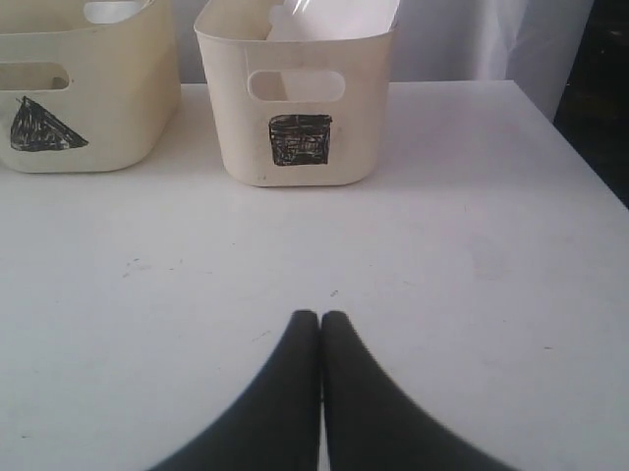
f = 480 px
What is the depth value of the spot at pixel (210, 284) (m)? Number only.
0.382
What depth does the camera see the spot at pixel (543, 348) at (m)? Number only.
0.328
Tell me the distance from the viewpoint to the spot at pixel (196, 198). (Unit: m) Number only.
0.486
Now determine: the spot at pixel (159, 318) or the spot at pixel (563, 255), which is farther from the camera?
spot at pixel (563, 255)
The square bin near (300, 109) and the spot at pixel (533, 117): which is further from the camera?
spot at pixel (533, 117)
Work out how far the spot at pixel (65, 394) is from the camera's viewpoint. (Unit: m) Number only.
0.300
